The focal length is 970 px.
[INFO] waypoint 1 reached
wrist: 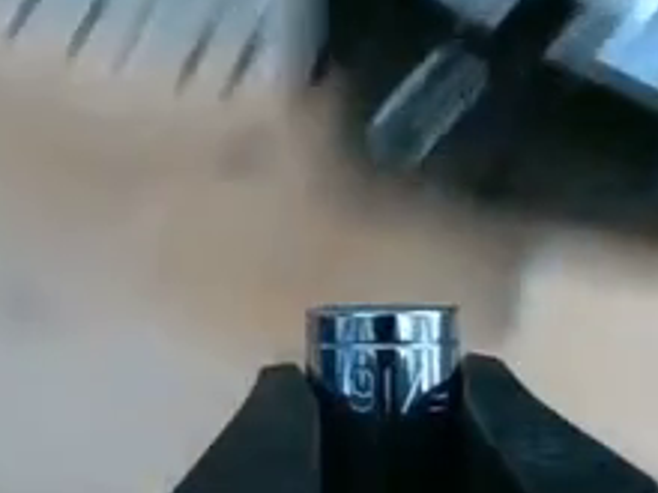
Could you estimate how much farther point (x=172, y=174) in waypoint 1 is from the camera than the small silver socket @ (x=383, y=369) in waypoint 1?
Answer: 28.0 cm
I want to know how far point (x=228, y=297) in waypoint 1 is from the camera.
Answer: 36.5 cm
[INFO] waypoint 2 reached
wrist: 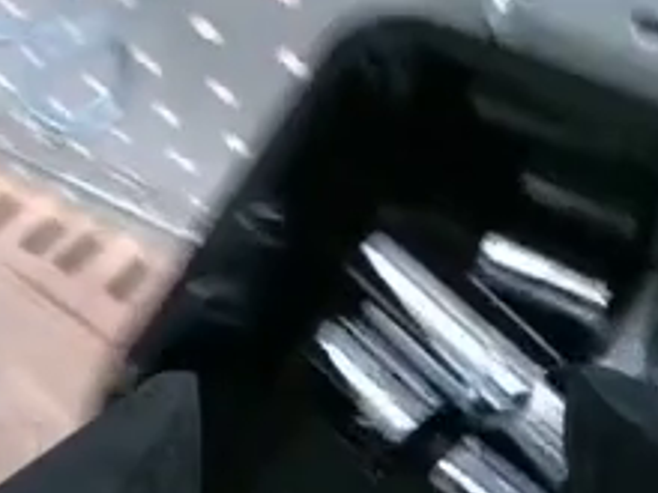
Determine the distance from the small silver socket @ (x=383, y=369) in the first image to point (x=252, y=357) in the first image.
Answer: 26.6 cm
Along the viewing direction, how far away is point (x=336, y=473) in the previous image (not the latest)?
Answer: 9.5 cm
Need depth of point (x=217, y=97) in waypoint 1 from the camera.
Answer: 38.7 cm
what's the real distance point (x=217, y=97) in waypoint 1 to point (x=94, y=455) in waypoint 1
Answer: 14.7 cm
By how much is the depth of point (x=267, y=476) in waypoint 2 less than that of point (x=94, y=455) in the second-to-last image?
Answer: 15.8 cm
